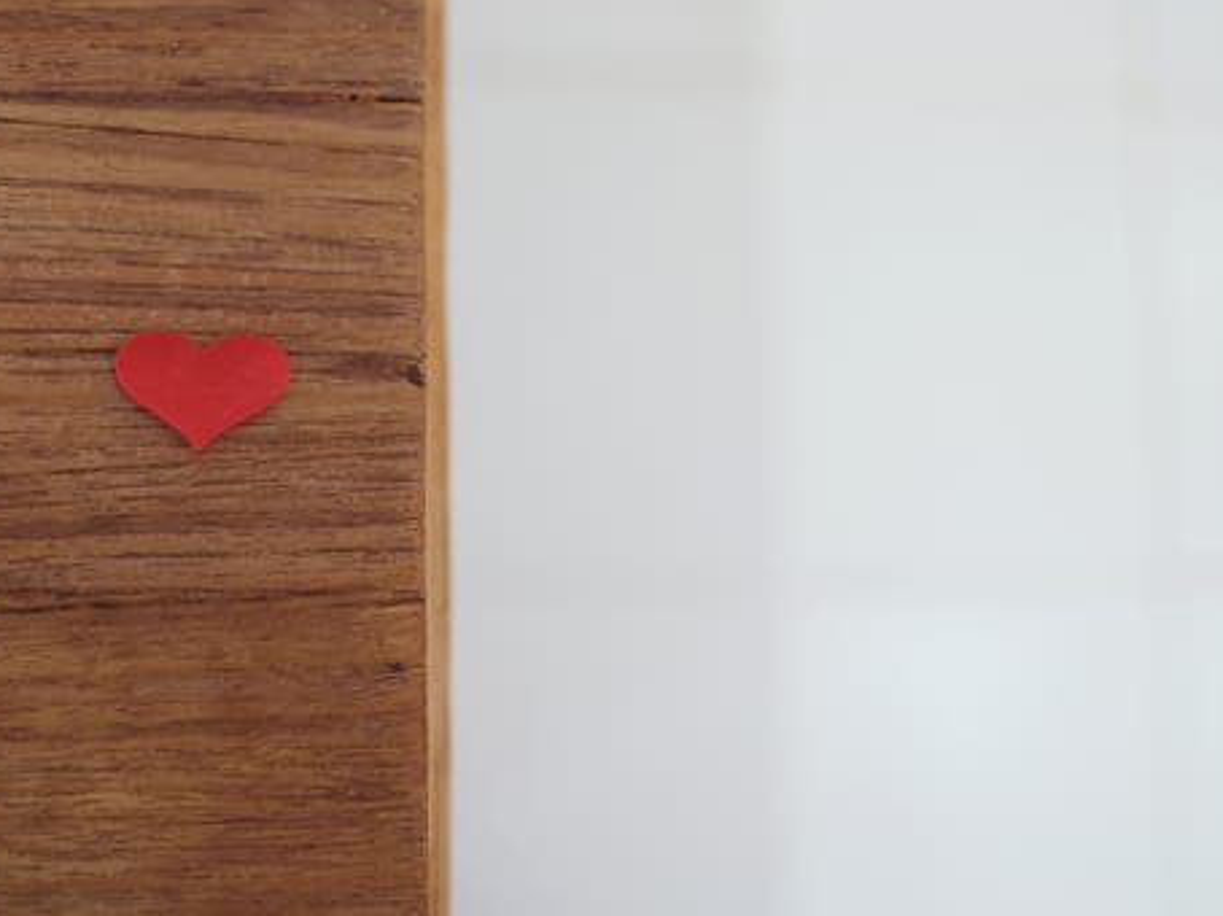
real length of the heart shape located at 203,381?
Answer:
3.0 centimetres
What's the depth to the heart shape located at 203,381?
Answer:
30.6 centimetres
